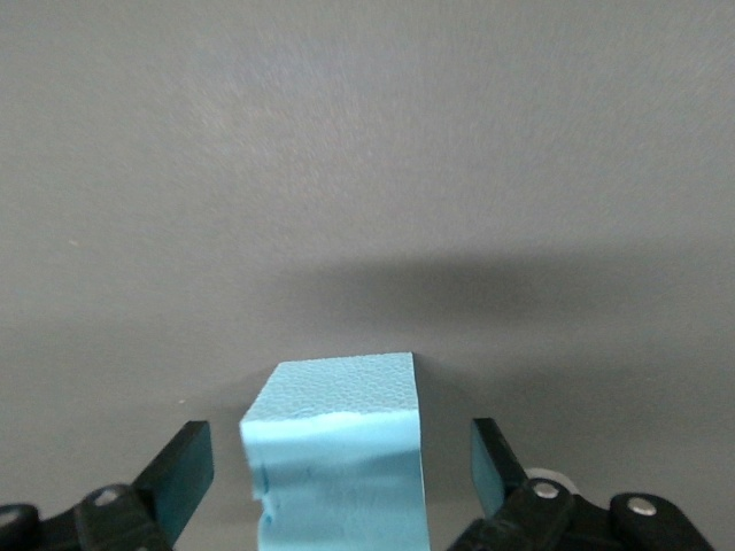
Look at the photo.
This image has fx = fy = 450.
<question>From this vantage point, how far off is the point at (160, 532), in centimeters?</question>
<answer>8.8cm</answer>
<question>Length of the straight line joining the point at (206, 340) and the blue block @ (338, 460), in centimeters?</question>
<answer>9.2cm</answer>
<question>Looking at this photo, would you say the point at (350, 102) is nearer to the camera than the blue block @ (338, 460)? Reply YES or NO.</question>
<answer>NO</answer>
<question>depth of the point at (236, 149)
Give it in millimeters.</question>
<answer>182mm</answer>
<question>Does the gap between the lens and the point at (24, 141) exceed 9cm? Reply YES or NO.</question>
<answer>YES</answer>
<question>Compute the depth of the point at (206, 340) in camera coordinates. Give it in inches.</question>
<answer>7.6in</answer>
